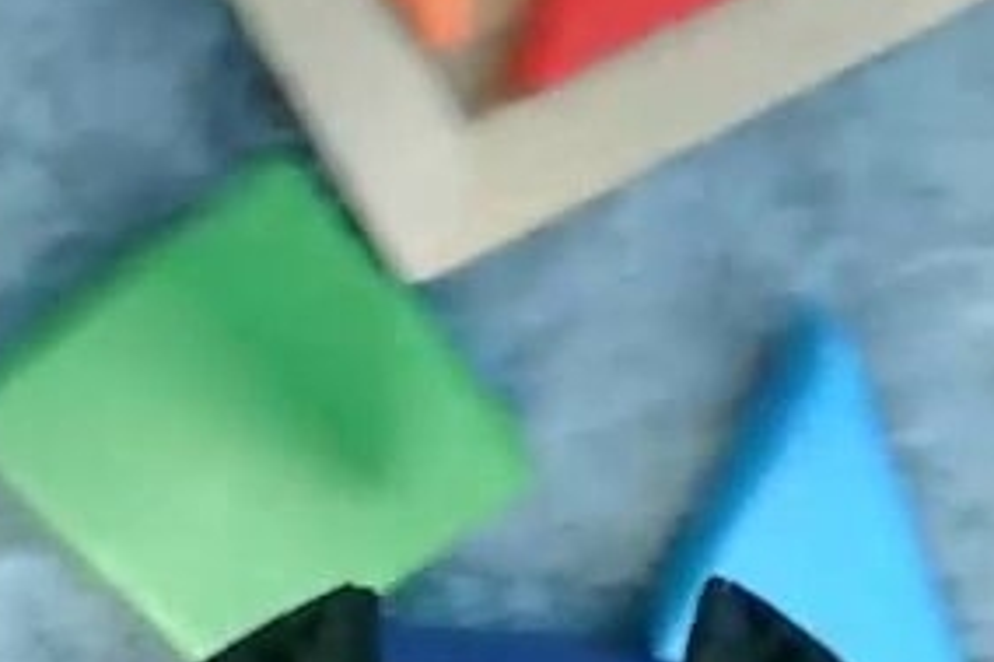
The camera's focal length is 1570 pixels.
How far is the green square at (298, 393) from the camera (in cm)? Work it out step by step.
Real span ≈ 3.5 cm
Opposite edges: (84, 561), (418, 301)
Apparent span = sqrt((418 - 84)^2 + (561 - 301)^2) = 423 px
Distance from the camera = focal length * real span / apparent span = 1570 * 3.5 / 423 = 13.0 cm
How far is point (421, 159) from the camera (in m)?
0.12
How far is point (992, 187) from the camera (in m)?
0.13
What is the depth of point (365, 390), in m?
0.13
